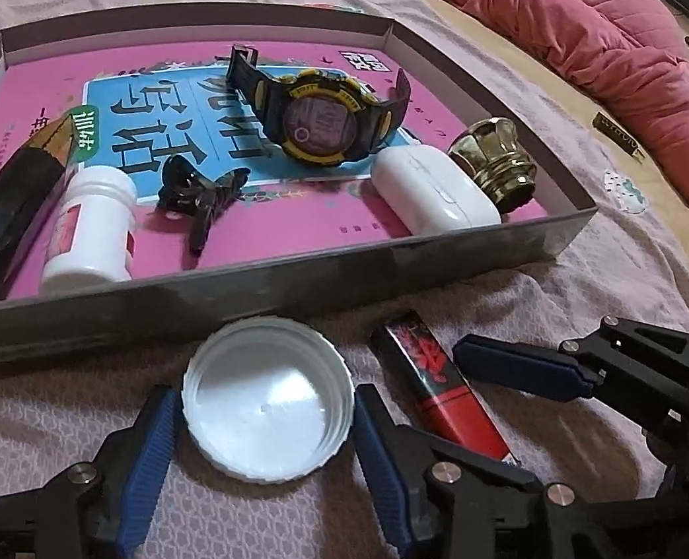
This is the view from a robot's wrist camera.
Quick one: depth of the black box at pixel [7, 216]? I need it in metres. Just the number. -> 0.090
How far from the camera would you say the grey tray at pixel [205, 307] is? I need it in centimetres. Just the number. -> 10.4
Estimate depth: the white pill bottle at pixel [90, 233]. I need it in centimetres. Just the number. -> 9.2
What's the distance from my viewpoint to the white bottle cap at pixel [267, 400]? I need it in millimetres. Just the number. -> 115
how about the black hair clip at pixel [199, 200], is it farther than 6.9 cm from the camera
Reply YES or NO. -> YES.
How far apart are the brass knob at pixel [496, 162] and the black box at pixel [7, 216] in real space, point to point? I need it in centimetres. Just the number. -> 19.1
